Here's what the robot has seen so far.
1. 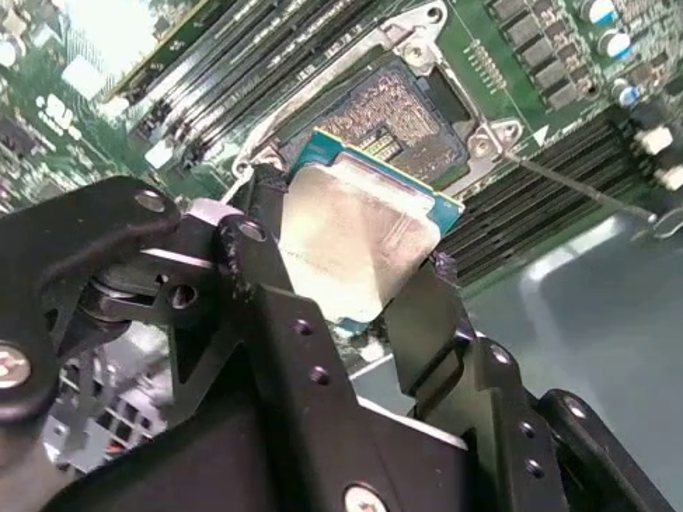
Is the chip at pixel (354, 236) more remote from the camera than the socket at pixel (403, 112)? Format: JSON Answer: {"estimate": false}
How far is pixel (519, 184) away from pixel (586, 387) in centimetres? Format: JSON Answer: {"estimate_cm": 8.6}
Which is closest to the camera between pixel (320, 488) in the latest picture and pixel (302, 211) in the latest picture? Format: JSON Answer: {"estimate": "pixel (320, 488) in the latest picture"}
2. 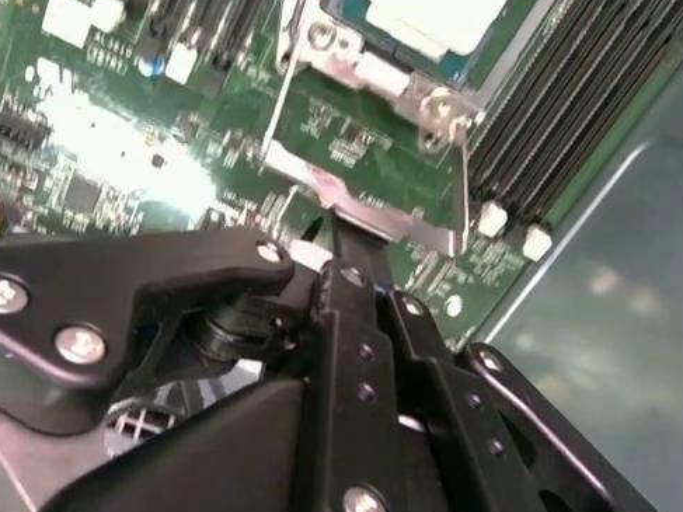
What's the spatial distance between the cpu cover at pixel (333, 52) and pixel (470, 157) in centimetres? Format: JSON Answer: {"estimate_cm": 6.2}
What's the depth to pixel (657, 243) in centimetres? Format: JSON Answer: {"estimate_cm": 17.7}
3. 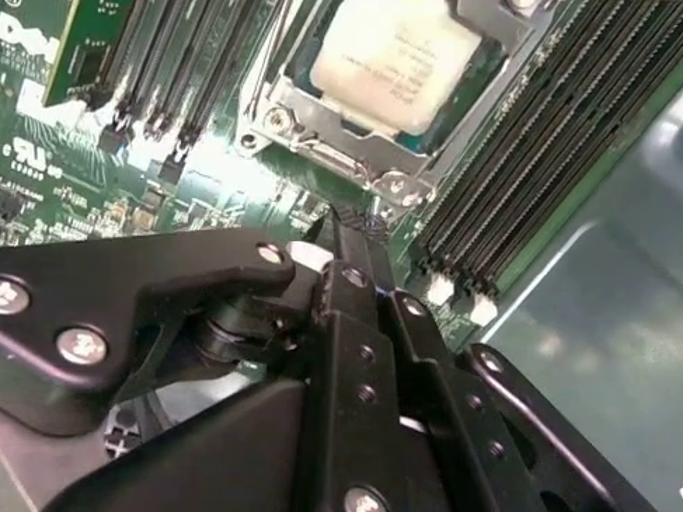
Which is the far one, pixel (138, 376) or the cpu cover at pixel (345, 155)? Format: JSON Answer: {"estimate": "cpu cover at pixel (345, 155)"}
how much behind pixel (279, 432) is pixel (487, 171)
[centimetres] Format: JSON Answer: {"estimate_cm": 12.5}
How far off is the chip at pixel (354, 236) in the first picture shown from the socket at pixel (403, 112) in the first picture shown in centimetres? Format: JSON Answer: {"estimate_cm": 9.0}
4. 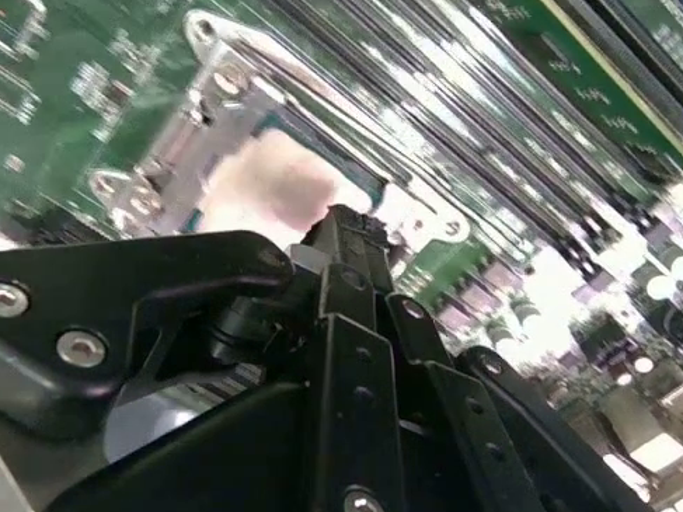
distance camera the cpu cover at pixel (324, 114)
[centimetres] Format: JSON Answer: {"estimate_cm": 15.7}
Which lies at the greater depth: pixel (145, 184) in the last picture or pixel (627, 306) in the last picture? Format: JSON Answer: {"estimate": "pixel (627, 306) in the last picture"}
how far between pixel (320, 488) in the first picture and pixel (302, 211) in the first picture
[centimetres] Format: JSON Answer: {"estimate_cm": 8.7}
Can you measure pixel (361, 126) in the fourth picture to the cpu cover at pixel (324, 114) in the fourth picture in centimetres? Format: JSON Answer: {"estimate_cm": 1.1}
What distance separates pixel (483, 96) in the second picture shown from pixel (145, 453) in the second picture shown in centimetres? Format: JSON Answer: {"estimate_cm": 16.5}
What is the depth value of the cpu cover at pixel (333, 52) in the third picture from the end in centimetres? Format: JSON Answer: {"estimate_cm": 17.8}
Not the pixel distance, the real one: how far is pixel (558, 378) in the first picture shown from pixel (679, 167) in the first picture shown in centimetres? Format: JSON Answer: {"estimate_cm": 9.3}
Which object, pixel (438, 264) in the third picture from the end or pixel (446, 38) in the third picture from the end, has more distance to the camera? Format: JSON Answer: {"estimate": "pixel (438, 264) in the third picture from the end"}
